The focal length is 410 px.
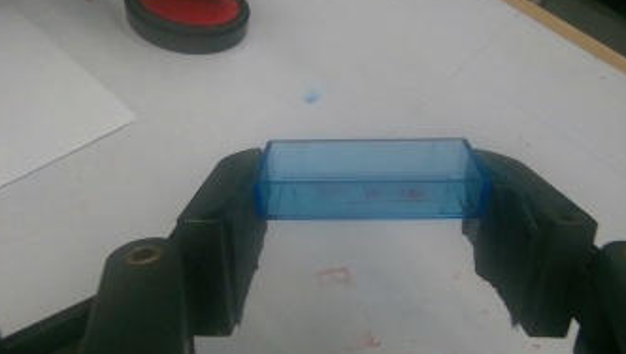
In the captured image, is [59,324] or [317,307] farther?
[317,307]

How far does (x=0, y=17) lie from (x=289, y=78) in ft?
0.484

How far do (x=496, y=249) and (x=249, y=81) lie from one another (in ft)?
0.561

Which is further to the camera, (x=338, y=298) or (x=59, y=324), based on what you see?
(x=338, y=298)

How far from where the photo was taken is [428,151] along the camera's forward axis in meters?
0.100

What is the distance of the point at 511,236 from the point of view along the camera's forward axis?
0.263 feet

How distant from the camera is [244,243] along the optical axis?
0.274 feet

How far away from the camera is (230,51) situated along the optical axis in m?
0.237

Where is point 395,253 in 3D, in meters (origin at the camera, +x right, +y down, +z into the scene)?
(0.036, 0.033, 0.179)

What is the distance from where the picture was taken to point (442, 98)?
259 mm

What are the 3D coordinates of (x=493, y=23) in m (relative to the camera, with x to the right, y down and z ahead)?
(0.156, -0.133, 0.344)

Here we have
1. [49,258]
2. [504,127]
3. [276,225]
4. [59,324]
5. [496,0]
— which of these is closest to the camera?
[59,324]

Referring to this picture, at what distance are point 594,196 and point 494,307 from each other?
0.117 meters

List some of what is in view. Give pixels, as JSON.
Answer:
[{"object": "clear blue rectangular plastic cap", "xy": [370, 179]}]

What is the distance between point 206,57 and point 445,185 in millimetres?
181

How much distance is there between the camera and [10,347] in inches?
2.48

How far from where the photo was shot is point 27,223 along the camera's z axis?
0.495 feet

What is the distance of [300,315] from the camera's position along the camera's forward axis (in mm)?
153
